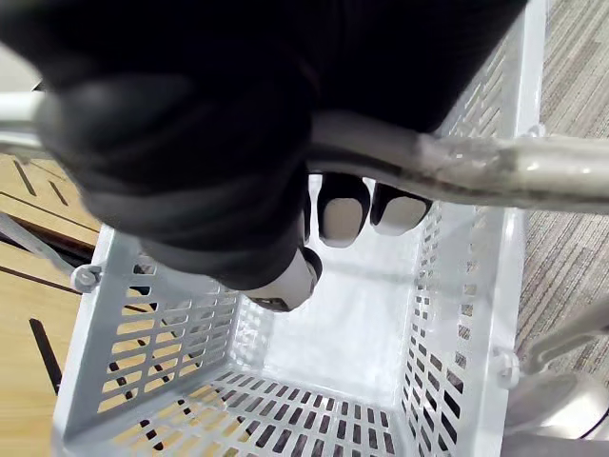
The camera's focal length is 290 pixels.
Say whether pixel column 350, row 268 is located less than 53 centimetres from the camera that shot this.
Yep
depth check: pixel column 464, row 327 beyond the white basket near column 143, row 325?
Nope
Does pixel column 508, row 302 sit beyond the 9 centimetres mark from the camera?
Yep
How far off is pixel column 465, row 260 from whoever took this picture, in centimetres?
17.5
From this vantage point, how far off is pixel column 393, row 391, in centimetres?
31.3
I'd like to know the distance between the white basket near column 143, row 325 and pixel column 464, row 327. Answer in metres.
0.224
